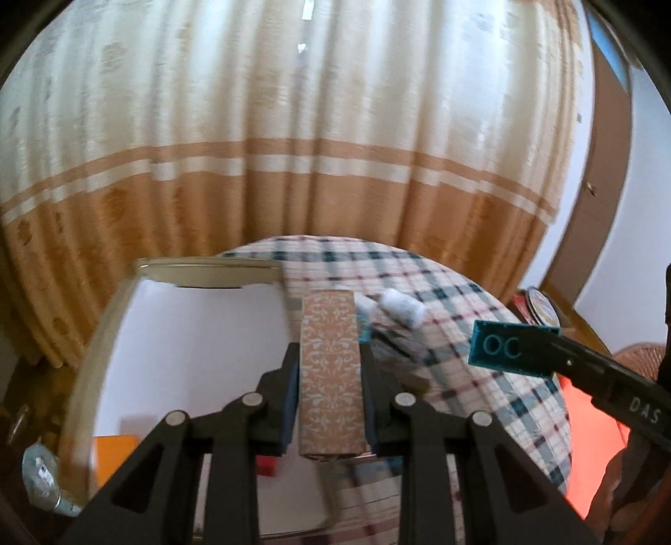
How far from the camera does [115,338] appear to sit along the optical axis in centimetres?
19.7

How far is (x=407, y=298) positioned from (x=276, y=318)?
0.160 metres

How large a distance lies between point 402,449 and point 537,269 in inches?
54.04

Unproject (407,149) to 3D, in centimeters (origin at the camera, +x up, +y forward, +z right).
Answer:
(25.1, 40.4, 14.4)

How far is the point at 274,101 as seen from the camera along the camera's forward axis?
354mm

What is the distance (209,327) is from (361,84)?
1.505 feet

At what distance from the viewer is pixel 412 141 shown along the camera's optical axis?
15.65 inches

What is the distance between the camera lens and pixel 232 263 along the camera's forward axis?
30.4 centimetres

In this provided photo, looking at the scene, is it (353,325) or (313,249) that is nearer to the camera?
(353,325)

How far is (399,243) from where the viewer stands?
0.588m

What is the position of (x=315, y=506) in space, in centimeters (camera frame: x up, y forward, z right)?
(-15.9, 13.5, -0.9)

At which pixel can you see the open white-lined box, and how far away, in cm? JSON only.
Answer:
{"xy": [189, 344], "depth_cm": 23.3}

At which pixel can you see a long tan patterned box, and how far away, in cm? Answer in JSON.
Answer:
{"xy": [330, 369], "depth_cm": 9.9}

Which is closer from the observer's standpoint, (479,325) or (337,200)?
(479,325)

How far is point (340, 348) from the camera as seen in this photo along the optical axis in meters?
0.105

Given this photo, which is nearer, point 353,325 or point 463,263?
point 353,325

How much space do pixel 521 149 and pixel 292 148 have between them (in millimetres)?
602

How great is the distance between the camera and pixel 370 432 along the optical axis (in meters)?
0.074

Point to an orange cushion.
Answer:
(587, 440)

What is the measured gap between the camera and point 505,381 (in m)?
0.245
